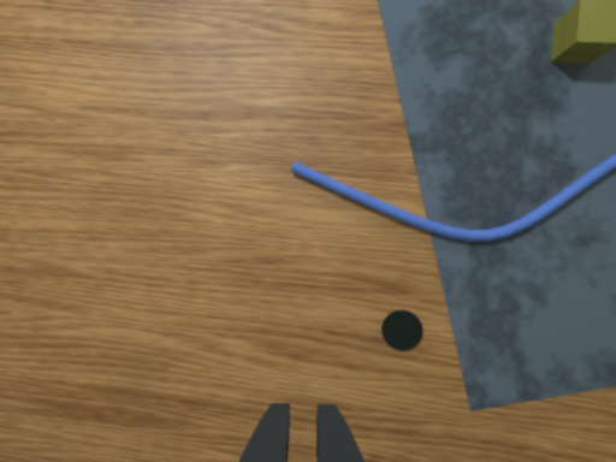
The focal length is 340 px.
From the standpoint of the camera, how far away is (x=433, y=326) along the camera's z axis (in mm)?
215

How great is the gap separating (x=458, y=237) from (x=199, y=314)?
0.172m

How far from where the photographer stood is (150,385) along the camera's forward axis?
0.231 m

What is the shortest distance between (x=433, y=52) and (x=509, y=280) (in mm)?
148

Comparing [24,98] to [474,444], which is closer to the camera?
[474,444]

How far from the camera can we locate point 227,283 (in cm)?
22.6

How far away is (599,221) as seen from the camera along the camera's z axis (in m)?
0.206

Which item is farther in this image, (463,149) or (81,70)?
(81,70)

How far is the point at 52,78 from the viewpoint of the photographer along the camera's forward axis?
0.234 m

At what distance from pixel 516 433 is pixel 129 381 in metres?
0.251

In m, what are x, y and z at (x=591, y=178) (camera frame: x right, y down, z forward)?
(0.164, -0.030, 0.199)

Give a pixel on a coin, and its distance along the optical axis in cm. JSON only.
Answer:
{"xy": [402, 330], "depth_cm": 21.4}

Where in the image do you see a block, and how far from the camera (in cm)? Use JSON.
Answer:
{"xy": [585, 31], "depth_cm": 18.3}

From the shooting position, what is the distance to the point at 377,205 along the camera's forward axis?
210 millimetres

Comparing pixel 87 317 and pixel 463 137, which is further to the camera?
pixel 87 317

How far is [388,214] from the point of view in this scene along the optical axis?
211 millimetres

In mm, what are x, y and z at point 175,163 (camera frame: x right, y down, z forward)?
(-88, -45, 228)

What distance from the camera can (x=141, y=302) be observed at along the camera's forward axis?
23.1 centimetres

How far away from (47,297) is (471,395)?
286mm
